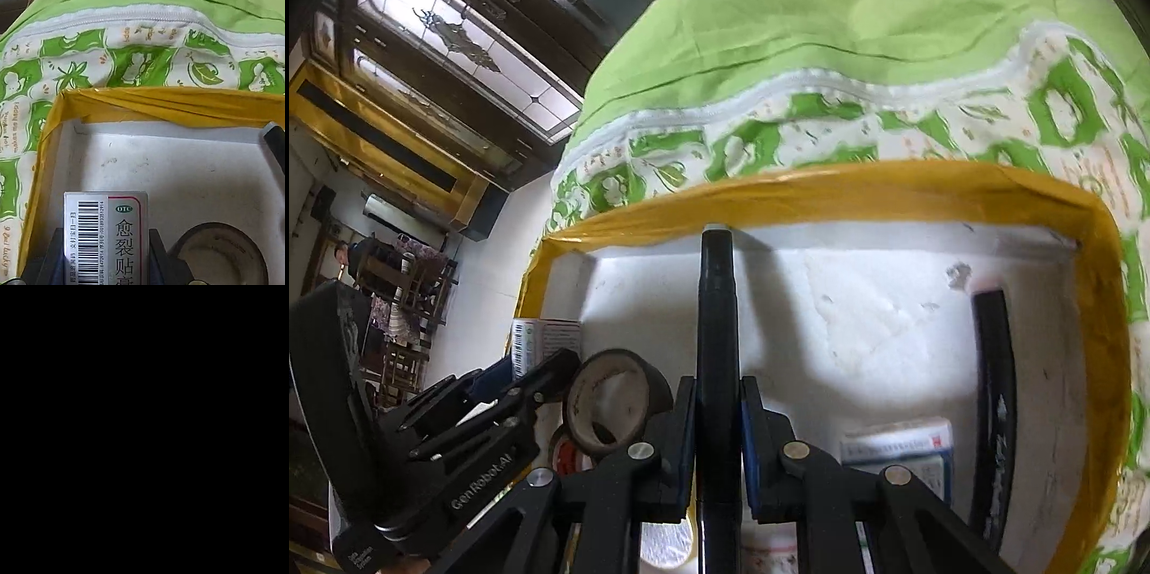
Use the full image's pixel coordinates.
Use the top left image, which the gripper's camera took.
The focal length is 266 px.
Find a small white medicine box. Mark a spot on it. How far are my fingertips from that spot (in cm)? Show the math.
Where the fingertips would meet: pixel (104, 235), depth ≈ 13.1 cm
Small white medicine box: pixel (105, 245), depth ≈ 9.9 cm
Forward = object depth - fingertip depth = 9.9 - 13.1 = -3.2 cm
Right of the fingertips ≈ 0.1 cm
Down from the fingertips ≈ -0.4 cm
Straight-line distance = √(forward² + right² + down²) = √((-3.2)² + 0.1² + (-0.4)²) = 3.2 cm
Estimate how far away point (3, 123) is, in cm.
17.0
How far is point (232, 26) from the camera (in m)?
0.17
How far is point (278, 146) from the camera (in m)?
0.14
